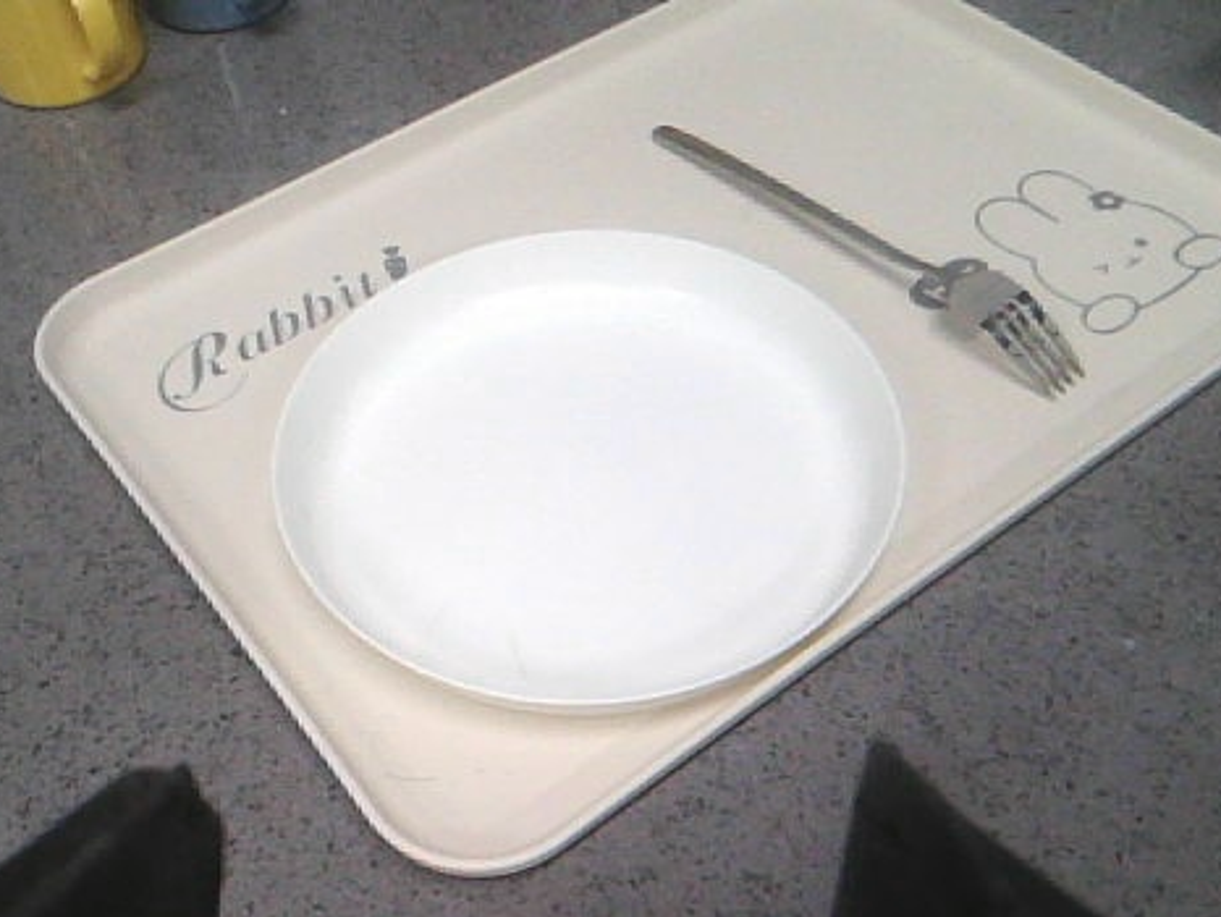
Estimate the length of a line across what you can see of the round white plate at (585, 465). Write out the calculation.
True size ≈ 18.1 cm
Edge pixels: (276, 471), (902, 471)
Apparent size = 902 - 276 = 626 px
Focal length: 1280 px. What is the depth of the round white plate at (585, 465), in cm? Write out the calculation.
Depth = focal length * true size / apparent size = 1280 * 18.1 / 626 = 37.0 cm
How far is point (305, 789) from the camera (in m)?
0.34
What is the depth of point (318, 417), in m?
0.40
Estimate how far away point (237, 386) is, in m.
0.42
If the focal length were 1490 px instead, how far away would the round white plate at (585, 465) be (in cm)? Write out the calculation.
Depth = focal length * true size / apparent size = 1490 * 18.1 / 626 = 43.1 cm
